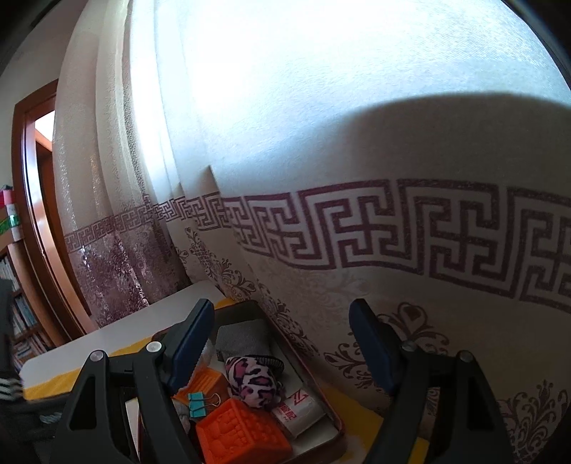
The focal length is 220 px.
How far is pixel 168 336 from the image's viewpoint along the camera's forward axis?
0.079 meters

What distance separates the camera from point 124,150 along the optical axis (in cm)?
39.5

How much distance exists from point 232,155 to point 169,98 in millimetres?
200

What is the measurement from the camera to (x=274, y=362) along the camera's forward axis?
0.691 feet

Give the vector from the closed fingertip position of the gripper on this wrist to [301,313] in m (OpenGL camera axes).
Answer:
(0.014, -0.019, -0.038)

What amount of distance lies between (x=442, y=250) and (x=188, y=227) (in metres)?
0.456

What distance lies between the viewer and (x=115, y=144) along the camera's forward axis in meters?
0.376

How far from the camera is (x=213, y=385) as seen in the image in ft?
0.564

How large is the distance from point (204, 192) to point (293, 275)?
0.606ft

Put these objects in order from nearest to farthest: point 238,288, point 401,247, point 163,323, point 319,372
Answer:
1. point 401,247
2. point 319,372
3. point 238,288
4. point 163,323

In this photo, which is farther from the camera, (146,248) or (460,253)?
(146,248)

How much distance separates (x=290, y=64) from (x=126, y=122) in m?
0.540

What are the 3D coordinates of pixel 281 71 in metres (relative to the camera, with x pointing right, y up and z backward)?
(0.000, 0.093, -0.091)

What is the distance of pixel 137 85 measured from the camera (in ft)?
1.197

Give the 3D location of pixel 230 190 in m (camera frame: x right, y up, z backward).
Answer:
(-0.039, 0.041, -0.161)

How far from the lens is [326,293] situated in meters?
0.135

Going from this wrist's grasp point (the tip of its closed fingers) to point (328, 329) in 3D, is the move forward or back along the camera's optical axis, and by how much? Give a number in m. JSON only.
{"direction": "forward", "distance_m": 0.021}

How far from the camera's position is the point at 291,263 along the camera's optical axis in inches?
5.48

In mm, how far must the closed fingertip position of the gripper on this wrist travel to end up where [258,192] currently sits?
70

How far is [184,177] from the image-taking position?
0.278m

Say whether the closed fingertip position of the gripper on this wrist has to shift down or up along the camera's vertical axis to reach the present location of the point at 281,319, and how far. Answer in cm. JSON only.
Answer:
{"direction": "down", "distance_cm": 3.9}

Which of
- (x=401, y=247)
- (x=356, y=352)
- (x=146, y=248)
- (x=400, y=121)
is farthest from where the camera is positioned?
(x=146, y=248)

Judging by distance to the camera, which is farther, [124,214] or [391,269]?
[124,214]

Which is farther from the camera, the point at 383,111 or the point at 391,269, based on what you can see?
the point at 391,269

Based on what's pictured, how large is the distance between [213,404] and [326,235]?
0.534ft

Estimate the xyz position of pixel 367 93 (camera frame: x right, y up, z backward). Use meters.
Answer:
(0.037, 0.065, -0.073)
